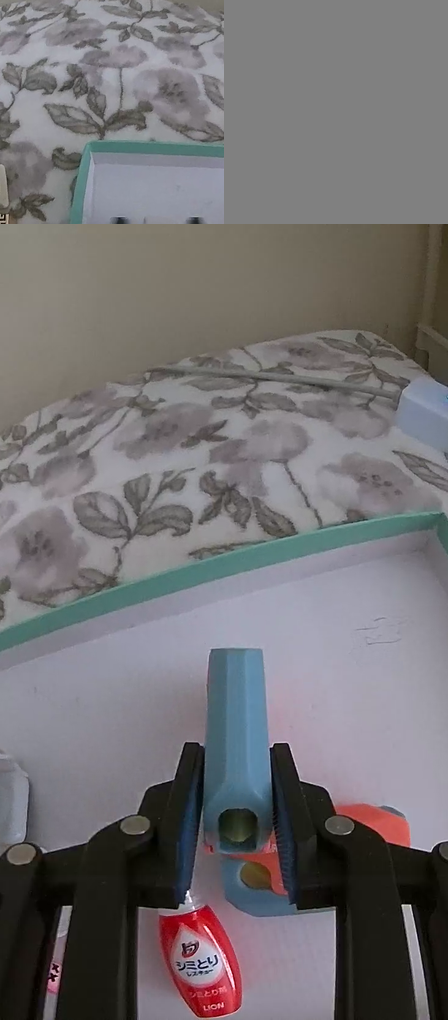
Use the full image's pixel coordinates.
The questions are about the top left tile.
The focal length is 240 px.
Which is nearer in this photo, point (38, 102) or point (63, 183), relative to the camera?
point (63, 183)

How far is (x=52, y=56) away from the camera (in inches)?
10.54

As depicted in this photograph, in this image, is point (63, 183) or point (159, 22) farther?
point (159, 22)

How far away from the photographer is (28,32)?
0.997 ft

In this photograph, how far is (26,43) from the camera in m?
0.29

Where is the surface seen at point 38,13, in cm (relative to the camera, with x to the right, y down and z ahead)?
(-11.4, -15.1, 33.4)

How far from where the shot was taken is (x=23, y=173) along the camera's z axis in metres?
0.18

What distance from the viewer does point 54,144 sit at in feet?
0.65

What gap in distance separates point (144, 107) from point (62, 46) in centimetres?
13.1

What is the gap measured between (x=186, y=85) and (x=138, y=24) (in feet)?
0.41

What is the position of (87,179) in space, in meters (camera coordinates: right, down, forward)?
(-0.017, 0.044, 0.158)

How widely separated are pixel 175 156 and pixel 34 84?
6.14 inches

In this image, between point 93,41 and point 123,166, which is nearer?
point 123,166

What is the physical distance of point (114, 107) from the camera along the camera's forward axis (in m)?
0.22

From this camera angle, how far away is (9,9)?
0.35 m

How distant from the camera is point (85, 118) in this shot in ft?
0.70

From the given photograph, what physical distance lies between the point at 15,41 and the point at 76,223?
0.25 metres
